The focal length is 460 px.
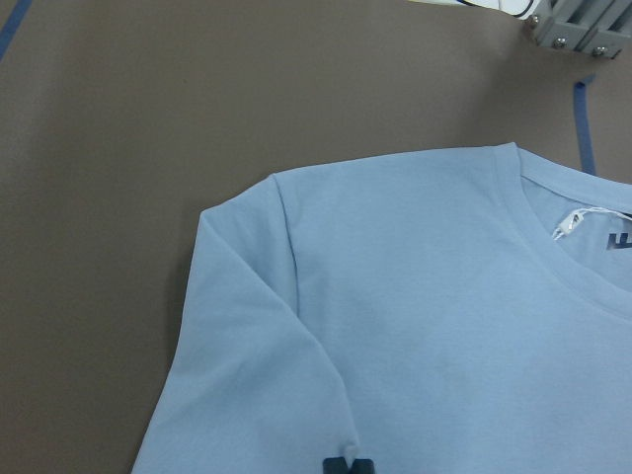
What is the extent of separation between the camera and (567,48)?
345 millimetres

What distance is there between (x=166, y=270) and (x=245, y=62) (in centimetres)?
15.6

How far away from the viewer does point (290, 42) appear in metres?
0.326

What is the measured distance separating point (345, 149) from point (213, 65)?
4.20 inches

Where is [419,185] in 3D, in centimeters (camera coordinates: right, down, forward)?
(6.4, -3.4, 28.8)

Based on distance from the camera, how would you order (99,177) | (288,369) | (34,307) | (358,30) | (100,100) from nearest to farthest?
(288,369), (34,307), (99,177), (100,100), (358,30)

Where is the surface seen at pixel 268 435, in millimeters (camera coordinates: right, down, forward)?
(-21, 85, 198)

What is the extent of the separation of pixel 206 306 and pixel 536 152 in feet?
0.782

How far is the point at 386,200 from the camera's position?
28.1 centimetres

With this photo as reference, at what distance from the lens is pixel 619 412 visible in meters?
0.243

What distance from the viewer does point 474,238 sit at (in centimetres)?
27.6

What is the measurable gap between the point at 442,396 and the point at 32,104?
11.50 inches

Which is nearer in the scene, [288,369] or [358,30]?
[288,369]

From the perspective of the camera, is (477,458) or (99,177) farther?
(99,177)

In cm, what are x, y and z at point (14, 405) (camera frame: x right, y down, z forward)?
(-14.0, 7.7, 21.2)

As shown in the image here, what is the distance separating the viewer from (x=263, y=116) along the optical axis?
0.297m

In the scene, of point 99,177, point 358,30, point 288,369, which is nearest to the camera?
point 288,369

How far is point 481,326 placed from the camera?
253mm

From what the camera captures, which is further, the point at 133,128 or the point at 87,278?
the point at 133,128

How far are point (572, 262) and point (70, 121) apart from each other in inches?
12.40

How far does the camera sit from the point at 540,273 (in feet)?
0.891

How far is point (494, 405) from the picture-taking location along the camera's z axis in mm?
236

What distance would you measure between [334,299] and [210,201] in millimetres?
92
